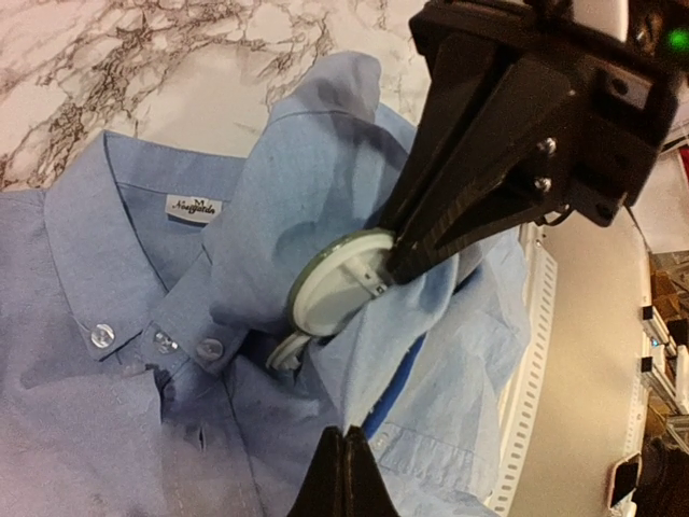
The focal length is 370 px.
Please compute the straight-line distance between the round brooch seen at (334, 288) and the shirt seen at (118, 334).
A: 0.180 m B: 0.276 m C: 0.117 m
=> C
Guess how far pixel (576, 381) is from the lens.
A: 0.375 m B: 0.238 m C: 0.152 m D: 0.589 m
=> A
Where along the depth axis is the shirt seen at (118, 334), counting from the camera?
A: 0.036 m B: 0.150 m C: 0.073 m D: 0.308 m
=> B
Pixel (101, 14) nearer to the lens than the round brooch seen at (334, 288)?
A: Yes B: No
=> B
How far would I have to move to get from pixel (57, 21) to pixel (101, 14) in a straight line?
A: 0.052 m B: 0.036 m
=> B
